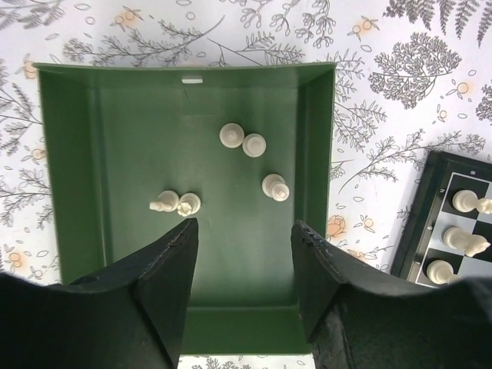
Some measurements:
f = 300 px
Prompt: If this photo were mirrored side-to-side, on which side of centre would the green tray seen at <132, 132> be: left or right?
Response: right

Prompt: If a marble started at the board seen at <450, 173> and rolled straight toward the left edge of the photo, would it cross the photo's centre line?
Response: yes

